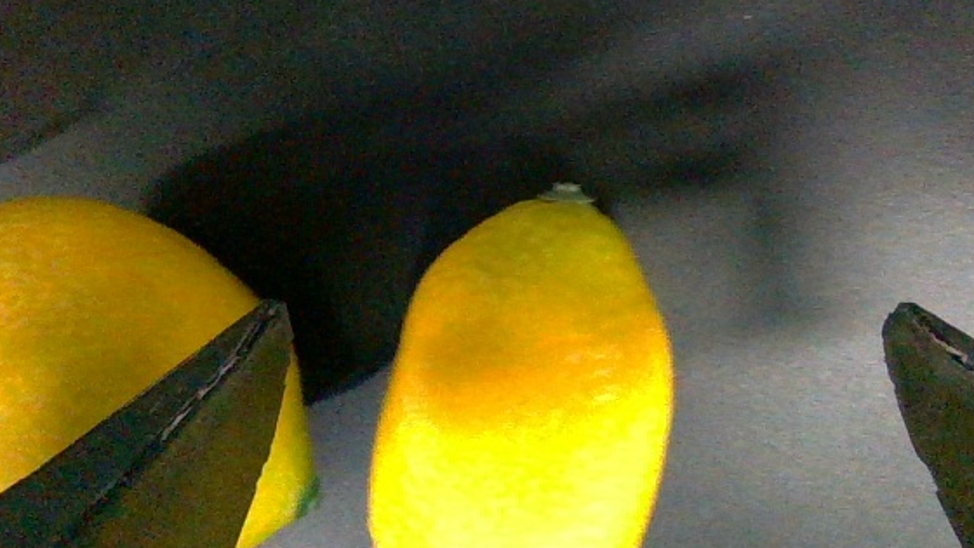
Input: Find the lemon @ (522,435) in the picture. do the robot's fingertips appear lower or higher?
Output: The robot's fingertips are higher in the picture.
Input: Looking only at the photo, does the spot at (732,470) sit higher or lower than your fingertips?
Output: The spot at (732,470) is lower in the photo.
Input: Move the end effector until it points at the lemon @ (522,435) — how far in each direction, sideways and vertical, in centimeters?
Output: It needs 0.8cm to the left and 1.7cm down.
